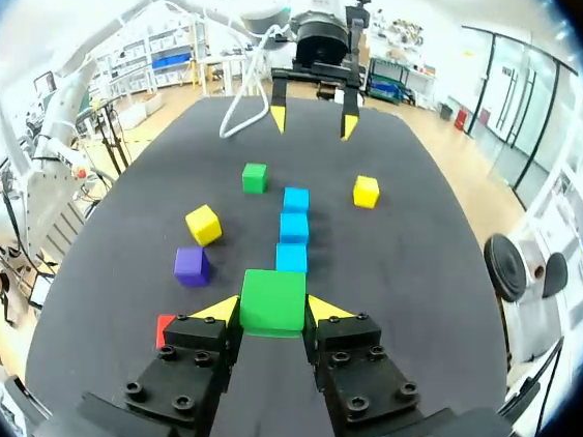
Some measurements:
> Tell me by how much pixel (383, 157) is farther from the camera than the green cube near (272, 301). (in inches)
Roughly 12.8 inches.
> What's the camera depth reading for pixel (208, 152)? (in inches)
Roughly 15.1 inches.
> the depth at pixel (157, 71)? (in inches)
Roughly 124.0 inches.
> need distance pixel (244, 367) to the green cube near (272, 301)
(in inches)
Roughly 5.0 inches.
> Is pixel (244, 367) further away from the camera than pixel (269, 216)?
No.
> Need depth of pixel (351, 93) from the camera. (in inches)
Roughly 11.0 inches.
